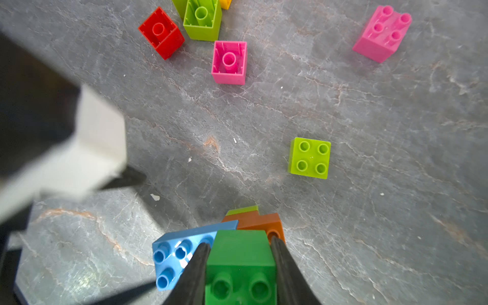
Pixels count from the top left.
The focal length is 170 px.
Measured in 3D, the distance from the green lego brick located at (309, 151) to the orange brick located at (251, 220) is 8 centimetres.
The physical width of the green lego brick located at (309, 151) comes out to 3 centimetres.
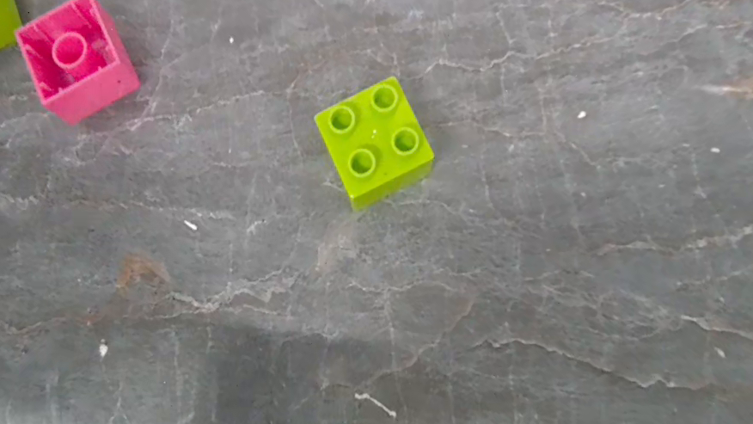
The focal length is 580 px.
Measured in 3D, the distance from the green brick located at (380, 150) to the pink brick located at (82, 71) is 12 centimetres.
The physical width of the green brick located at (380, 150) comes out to 3 centimetres.
